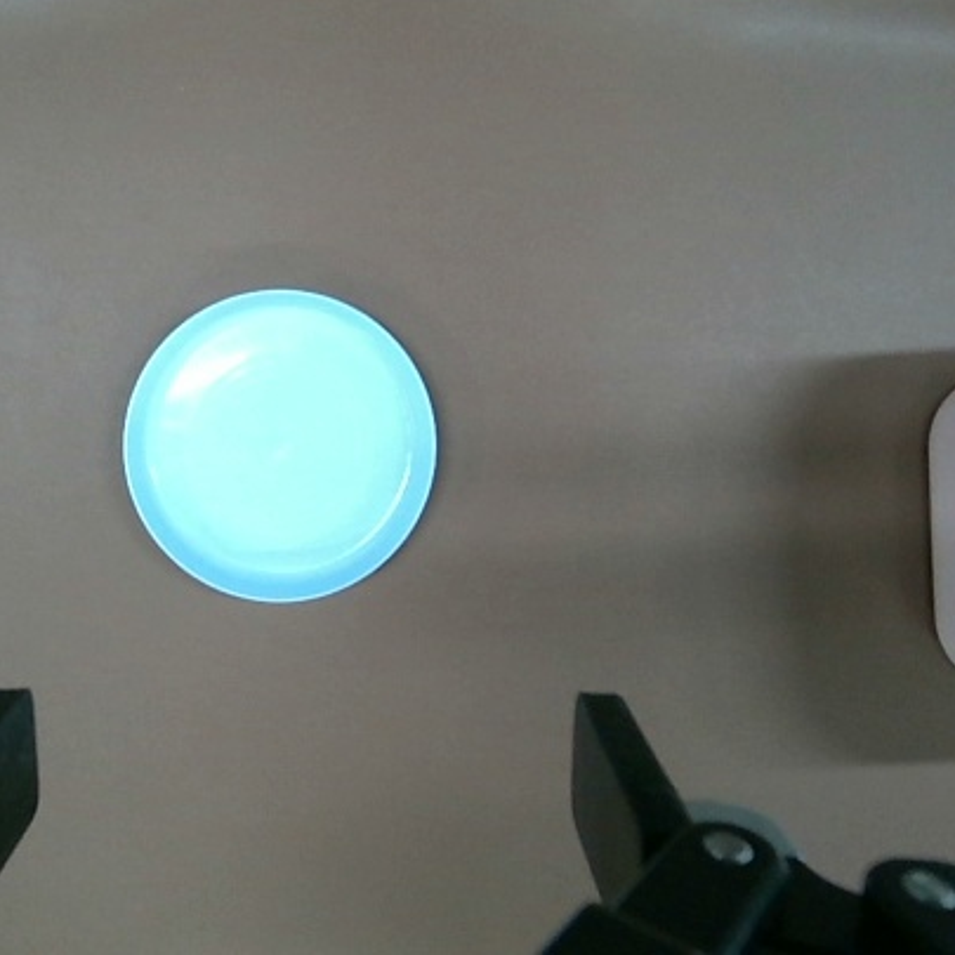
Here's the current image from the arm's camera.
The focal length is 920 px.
Query: With 18 cm more along my pointing direction, would I still be short of the light blue plate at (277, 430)?
Result: yep
Query: In this picture, the light blue plate is left of the gripper or right?
Result: left
